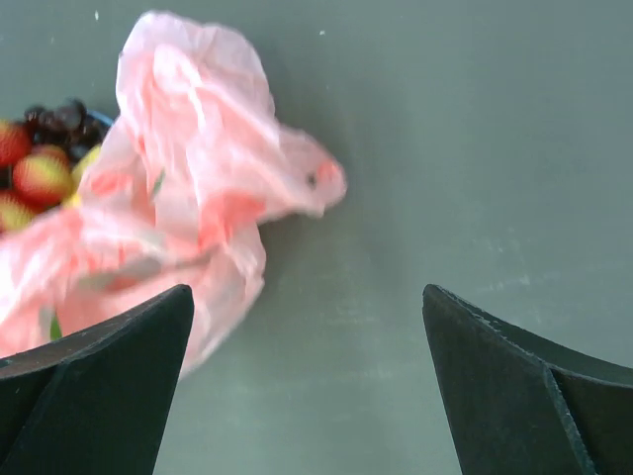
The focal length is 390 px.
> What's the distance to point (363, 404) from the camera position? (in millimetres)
I'd estimate 324 millimetres.
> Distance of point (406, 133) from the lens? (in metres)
I'd say 0.319 metres.
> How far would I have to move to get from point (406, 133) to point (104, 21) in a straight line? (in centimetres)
approx 34.2 centimetres
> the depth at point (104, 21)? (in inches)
15.9 inches or so.
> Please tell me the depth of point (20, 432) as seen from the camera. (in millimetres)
Estimated at 61 millimetres.
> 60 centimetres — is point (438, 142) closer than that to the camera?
yes
